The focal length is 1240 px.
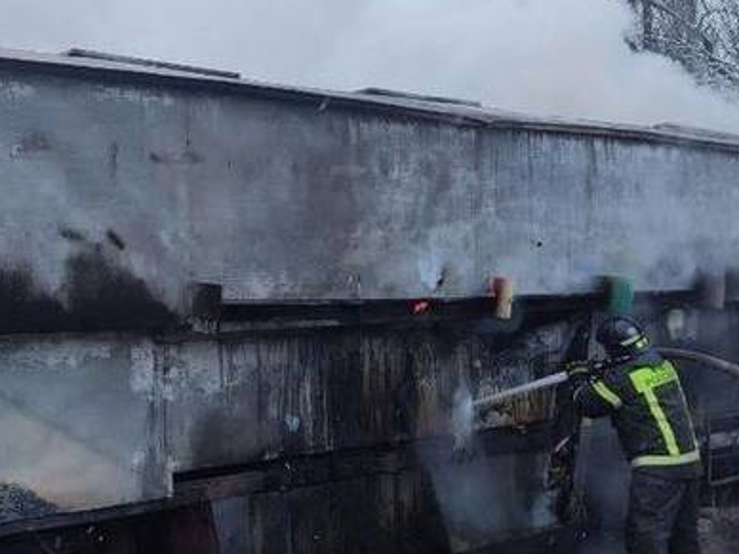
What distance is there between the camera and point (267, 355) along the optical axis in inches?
269

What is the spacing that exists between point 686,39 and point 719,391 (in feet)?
37.7

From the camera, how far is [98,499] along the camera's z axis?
597cm

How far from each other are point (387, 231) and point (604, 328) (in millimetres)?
1423

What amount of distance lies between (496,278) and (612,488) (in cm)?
225

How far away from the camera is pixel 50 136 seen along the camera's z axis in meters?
5.78

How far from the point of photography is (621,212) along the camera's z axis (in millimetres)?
8919

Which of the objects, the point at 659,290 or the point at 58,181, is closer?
the point at 58,181

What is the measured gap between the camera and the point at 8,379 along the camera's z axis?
5645 millimetres

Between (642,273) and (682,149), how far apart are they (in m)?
1.08

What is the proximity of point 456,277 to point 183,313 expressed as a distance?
6.85ft

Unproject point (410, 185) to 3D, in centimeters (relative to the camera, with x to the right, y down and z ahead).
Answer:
(25, -55, 749)

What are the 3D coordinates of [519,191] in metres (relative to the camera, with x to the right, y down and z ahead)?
(0.97, -0.56, 8.15)

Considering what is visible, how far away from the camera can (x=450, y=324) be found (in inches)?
312

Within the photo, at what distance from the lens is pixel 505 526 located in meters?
8.26

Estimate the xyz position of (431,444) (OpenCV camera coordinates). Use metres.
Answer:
(0.39, 1.05, 7.82)

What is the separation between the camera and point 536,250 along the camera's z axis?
827cm

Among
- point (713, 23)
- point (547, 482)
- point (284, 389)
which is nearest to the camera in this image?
point (284, 389)

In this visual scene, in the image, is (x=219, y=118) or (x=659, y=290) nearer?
(x=219, y=118)

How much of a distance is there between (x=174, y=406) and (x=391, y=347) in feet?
5.56

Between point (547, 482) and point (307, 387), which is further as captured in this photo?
point (547, 482)

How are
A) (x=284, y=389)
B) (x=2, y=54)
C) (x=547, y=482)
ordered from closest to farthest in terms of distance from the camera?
(x=2, y=54), (x=284, y=389), (x=547, y=482)

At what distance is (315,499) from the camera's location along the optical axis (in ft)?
23.2
